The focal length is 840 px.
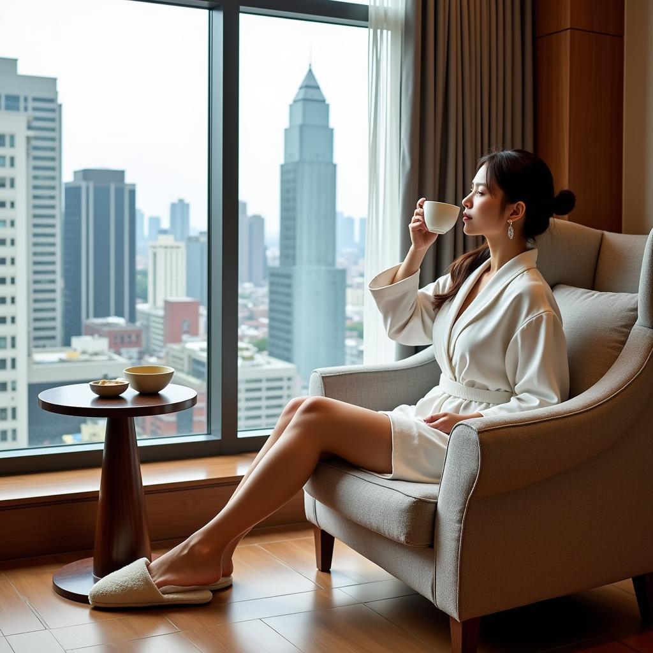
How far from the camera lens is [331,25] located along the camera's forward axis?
11.7 ft

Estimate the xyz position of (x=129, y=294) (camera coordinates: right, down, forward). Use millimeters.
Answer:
(-781, -125, 3312)

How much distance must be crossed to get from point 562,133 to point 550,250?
893mm

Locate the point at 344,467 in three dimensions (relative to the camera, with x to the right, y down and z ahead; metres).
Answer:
(0.05, 0.40, 2.36)

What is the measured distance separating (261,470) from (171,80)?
5.81 ft

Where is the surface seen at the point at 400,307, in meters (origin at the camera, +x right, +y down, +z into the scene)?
(0.25, -0.06, 2.77)

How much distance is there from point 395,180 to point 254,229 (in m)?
0.62

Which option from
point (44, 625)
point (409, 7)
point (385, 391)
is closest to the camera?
point (44, 625)

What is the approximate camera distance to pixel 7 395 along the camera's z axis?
3.15 m

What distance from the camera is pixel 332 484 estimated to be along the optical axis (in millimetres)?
2352

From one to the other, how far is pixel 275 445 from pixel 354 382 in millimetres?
454

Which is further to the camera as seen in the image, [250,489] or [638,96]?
[638,96]

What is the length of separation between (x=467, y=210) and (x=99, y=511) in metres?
1.46

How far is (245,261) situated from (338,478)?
143cm

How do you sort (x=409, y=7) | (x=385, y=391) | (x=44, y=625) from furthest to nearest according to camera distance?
(x=409, y=7) → (x=385, y=391) → (x=44, y=625)

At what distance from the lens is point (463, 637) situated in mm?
2062

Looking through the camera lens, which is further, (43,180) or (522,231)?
(43,180)

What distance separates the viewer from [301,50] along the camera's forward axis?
139 inches

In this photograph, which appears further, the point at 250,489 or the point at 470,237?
the point at 470,237

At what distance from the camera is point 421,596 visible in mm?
2557

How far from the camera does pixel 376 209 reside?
343 cm

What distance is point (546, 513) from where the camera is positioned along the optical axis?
214 cm

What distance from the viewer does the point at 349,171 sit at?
3.68 metres
